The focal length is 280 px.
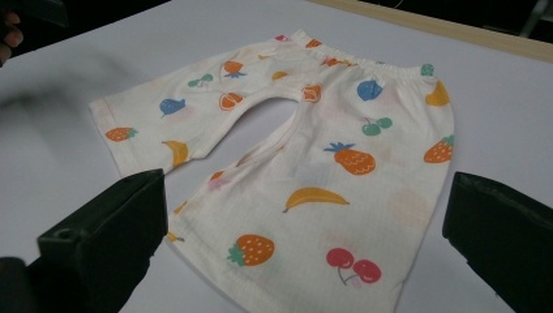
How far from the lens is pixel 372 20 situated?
0.41 meters

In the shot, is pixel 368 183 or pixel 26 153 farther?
pixel 26 153

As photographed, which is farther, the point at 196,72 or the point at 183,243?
the point at 196,72

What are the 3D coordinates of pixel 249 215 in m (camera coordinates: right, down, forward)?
(-0.019, 0.043, 0.206)

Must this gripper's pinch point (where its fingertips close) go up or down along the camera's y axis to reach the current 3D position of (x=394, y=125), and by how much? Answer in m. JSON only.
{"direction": "up", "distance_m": 0.034}

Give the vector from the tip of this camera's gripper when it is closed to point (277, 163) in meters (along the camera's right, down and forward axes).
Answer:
(-0.008, -0.001, 0.119)

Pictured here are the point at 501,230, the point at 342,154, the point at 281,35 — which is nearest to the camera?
the point at 501,230

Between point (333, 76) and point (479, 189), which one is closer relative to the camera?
point (479, 189)

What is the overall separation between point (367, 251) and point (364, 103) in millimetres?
151

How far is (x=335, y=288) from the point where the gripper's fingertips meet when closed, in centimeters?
9.4

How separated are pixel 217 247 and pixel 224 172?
58 mm

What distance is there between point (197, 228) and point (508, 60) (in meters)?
0.36

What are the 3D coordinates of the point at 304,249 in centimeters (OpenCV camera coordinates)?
(1.9, 6.1, 18.6)

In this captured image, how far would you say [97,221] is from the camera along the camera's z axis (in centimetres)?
5.9

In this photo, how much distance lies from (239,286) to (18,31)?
34.4 centimetres

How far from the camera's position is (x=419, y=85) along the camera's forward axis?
279 millimetres

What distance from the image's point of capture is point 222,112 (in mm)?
281

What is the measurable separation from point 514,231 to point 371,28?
0.39 meters

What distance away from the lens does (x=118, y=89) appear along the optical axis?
1.127ft

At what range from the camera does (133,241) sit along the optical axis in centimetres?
6.9

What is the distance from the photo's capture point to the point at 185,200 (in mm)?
219

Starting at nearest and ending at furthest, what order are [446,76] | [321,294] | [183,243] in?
[321,294], [183,243], [446,76]

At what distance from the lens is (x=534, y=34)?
1247 mm

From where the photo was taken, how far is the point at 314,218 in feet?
0.66

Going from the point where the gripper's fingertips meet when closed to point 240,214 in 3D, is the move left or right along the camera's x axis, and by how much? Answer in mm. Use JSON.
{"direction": "left", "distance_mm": 35}

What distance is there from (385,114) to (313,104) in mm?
68

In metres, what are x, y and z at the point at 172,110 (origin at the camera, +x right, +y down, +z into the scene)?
(-0.108, -0.049, 0.298)
